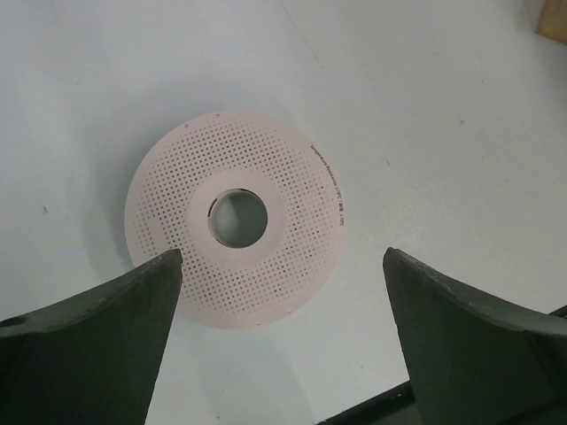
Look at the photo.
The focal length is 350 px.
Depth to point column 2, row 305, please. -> Somewhere near 0.35m.
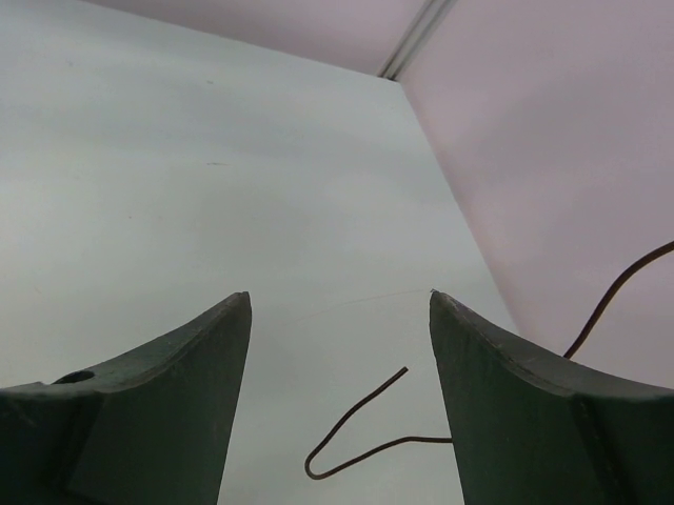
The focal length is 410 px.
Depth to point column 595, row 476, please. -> Somewhere near 0.06m.
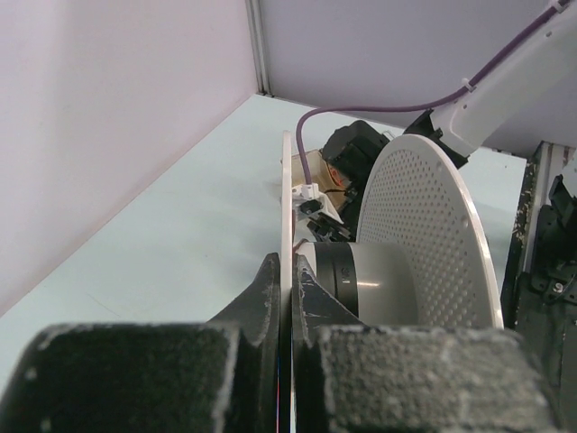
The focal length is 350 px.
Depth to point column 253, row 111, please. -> Somewhere near 0.94m.
